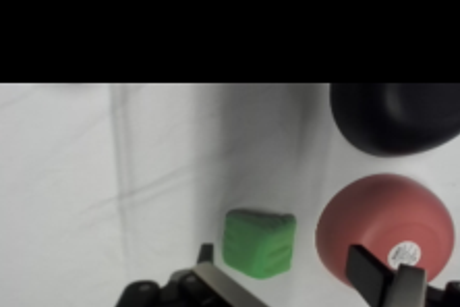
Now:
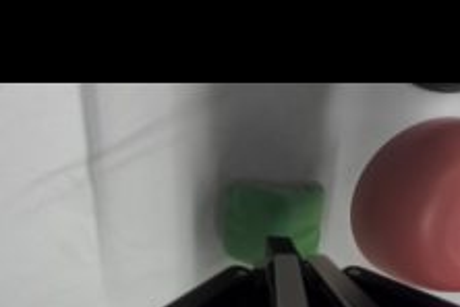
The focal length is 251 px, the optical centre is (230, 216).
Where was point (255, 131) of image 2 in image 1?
[248, 178]
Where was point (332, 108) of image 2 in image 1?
[303, 165]
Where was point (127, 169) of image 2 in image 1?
[157, 199]
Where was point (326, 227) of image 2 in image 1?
[297, 245]
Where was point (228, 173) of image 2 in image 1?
[228, 205]
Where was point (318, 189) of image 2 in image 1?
[290, 220]
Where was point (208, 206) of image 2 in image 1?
[212, 227]
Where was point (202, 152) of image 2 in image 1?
[210, 190]
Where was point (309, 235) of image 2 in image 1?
[283, 252]
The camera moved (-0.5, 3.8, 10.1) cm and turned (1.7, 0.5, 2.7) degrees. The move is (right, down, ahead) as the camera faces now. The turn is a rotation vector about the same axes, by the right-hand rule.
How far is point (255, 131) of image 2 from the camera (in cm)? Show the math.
In image 1: (248, 178)
Lens distortion: small
With the camera's turn undone = (248, 178) rotated by (-1.7, -0.5, -2.7) degrees = (244, 185)
Parallax in y = 185 - 131 = 54 px
Pixels from centre = 185 - 216 = -31 px
Depth = (focal length * move down - pixels from centre * move ahead) / parallax = (251 * 3.8 - (-31) * 10.1) / 54 = (953.8 - (-313.1)) / 54 = 1266.9 / 54 = 23.5 cm
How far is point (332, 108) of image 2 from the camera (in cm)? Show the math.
In image 1: (303, 165)
Lens distortion: small
With the camera's turn undone = (303, 165) rotated by (-1.7, -0.5, -2.7) degrees = (298, 170)
Parallax in y = 170 - 108 = 62 px
Pixels from centre = 170 - 216 = -46 px
Depth = (focal length * move down - pixels from centre * move ahead) / parallax = (251 * 3.8 - (-46) * 10.1) / 62 = (953.8 - (-464.6)) / 62 = 1418.4 / 62 = 22.9 cm
